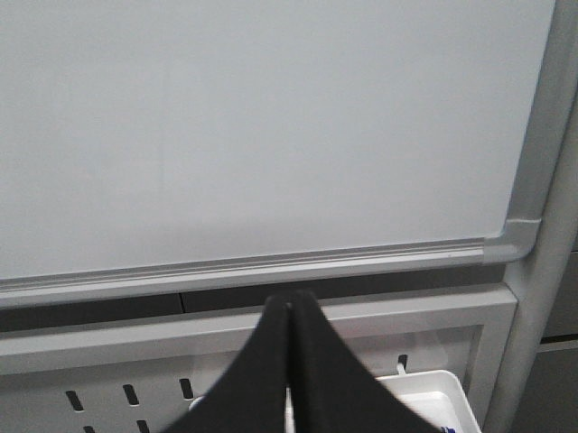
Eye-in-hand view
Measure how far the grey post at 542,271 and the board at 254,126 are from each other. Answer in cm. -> approx. 19.8 cm
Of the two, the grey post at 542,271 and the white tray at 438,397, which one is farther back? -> the white tray
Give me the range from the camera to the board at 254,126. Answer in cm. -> approx. 22.1 cm
